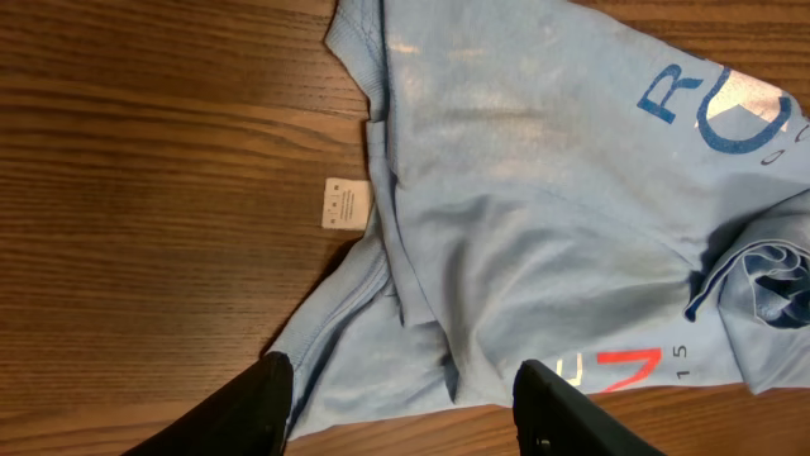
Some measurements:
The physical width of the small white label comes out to two centimetres.
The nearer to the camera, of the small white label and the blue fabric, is the small white label.
